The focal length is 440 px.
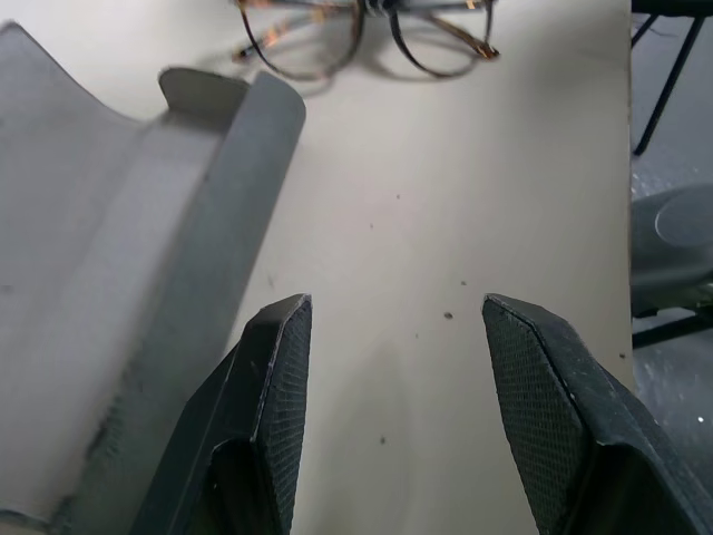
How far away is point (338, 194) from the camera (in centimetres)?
16.9

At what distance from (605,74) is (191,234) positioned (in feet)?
0.656

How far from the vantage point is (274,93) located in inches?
6.21

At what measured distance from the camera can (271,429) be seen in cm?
6.6

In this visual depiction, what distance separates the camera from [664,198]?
357 mm

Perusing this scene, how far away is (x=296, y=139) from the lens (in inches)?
6.69

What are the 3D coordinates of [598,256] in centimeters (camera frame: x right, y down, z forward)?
(8.4, -0.3, 15.3)

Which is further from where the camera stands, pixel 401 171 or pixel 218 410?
pixel 401 171

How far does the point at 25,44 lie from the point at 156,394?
150 mm

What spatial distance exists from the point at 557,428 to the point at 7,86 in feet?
0.659

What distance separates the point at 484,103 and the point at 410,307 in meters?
0.107

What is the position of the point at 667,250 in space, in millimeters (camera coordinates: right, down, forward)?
(239, -13, 336)

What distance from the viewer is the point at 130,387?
96 mm

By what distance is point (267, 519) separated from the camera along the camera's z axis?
65 millimetres

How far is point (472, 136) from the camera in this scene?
18.5 centimetres

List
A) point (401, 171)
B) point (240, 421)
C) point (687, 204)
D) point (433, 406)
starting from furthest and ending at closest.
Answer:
point (687, 204)
point (401, 171)
point (433, 406)
point (240, 421)

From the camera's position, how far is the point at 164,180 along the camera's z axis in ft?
0.564

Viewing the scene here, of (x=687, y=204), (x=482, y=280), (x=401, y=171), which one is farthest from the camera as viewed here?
(x=687, y=204)

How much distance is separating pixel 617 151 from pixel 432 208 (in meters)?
0.085

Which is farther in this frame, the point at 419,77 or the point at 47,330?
the point at 419,77

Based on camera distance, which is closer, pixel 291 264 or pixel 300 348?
pixel 300 348

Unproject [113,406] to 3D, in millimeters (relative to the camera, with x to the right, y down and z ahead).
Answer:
(-52, 30, 92)

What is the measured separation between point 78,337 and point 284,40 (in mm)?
166
